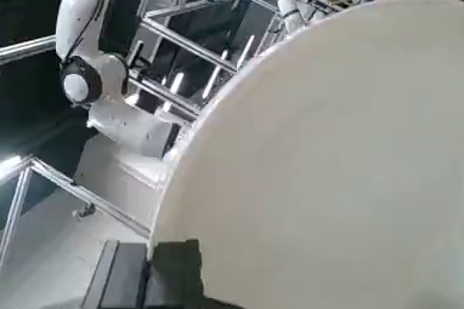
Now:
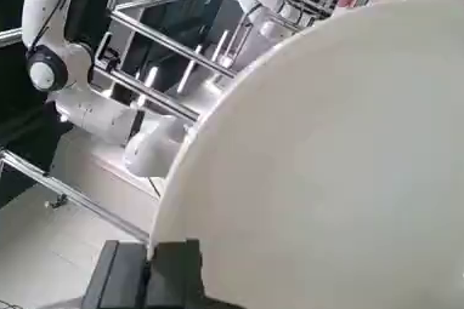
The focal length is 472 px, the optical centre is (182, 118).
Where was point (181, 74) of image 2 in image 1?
[207, 80]
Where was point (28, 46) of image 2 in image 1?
[62, 57]
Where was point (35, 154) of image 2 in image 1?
[62, 160]
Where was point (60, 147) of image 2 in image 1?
[86, 152]
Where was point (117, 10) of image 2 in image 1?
[147, 17]
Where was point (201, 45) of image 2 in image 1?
[227, 51]
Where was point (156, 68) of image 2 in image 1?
[181, 74]
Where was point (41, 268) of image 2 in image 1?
[66, 273]
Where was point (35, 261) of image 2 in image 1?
[61, 265]
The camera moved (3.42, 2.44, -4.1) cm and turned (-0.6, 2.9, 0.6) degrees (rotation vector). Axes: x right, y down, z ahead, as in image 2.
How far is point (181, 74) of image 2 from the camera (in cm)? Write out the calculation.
In image 1: (207, 80)
Lens distortion: small
With the camera's turn undone = (207, 80) rotated by (0.6, -2.9, -0.6) degrees = (183, 75)
Shift in x = 183 - 181 = 2 px, too small to triangulate
Depth: about 750.8 cm
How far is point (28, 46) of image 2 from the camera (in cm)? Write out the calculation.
In image 1: (62, 57)
Lens distortion: small
With the camera's turn undone = (62, 57) rotated by (0.6, -2.9, -0.6) degrees = (35, 52)
Shift in x = 35 - 28 = 7 px, too small to triangulate
Depth: about 117.5 cm
